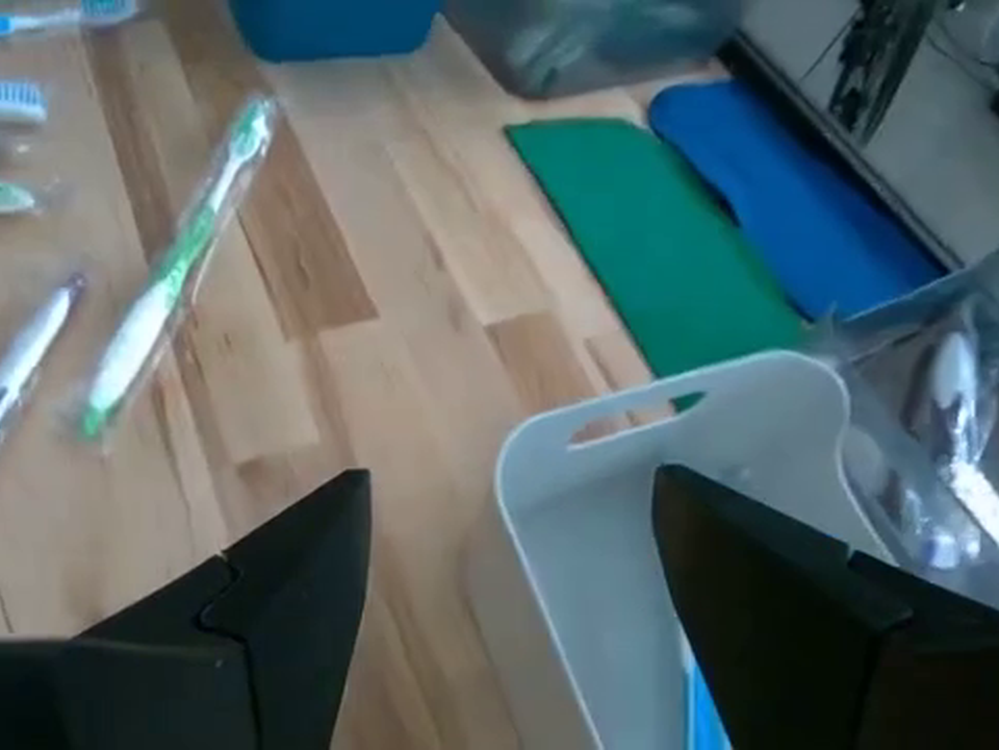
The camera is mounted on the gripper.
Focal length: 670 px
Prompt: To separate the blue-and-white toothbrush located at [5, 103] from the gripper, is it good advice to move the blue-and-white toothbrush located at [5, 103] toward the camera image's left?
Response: Yes.

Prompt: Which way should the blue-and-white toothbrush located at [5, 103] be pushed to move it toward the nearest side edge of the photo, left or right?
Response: Left.

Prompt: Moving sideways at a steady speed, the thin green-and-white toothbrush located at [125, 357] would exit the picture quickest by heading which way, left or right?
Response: Left.

